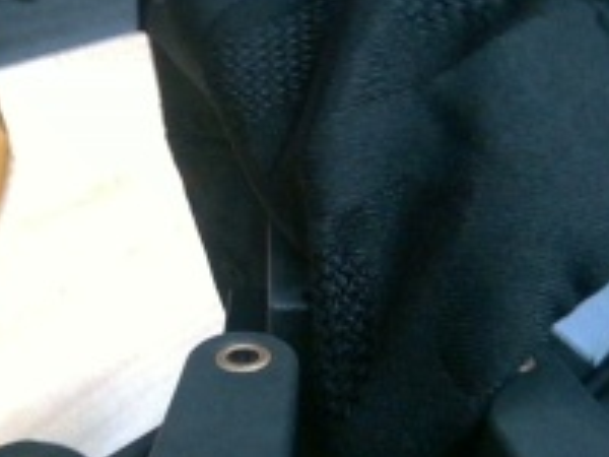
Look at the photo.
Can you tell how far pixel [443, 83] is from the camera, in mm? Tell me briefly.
Pixel [443, 83] appears at a camera distance of 71 millimeters.
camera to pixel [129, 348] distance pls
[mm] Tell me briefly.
Relative to the camera, pixel [129, 348] sits at a depth of 319 millimeters.
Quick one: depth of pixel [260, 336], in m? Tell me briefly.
From where the picture was taken, pixel [260, 336] is about 0.08 meters away.
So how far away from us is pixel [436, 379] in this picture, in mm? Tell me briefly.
From the lens, pixel [436, 379] is about 71 millimeters away.
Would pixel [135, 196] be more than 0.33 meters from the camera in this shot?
yes
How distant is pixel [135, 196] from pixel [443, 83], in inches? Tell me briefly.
The straight-line distance between pixel [443, 83] and pixel [135, 196] is 15 inches.
